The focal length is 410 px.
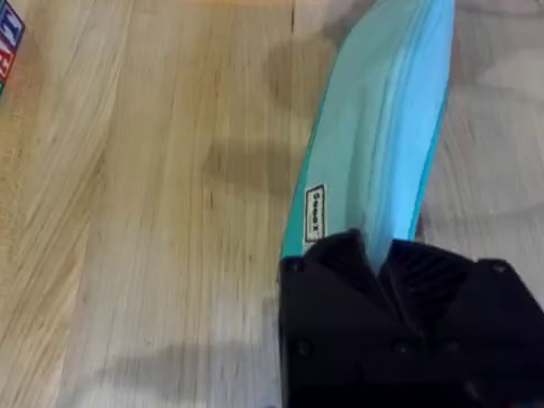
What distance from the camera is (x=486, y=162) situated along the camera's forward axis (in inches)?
11.67

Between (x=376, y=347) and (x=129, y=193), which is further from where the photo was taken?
(x=129, y=193)

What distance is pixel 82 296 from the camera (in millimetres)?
268

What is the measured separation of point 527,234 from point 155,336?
253 millimetres

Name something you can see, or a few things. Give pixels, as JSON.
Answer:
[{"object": "bag", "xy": [371, 138]}]

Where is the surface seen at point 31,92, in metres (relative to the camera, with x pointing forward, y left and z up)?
(0.328, 0.189, 0.088)

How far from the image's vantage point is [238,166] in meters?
0.299

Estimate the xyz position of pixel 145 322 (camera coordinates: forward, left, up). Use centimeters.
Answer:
(26.1, 8.0, -7.5)

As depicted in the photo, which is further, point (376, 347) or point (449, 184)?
point (449, 184)

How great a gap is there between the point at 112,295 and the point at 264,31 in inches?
9.32

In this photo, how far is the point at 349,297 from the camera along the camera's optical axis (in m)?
0.121

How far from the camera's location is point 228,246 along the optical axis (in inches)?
10.93

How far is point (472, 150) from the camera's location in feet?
0.984

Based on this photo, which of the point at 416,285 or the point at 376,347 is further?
the point at 416,285

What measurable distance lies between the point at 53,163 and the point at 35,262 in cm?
7.3

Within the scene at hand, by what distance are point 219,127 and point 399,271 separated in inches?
8.07

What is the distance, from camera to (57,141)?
311mm

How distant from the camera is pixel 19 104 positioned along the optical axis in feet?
1.061
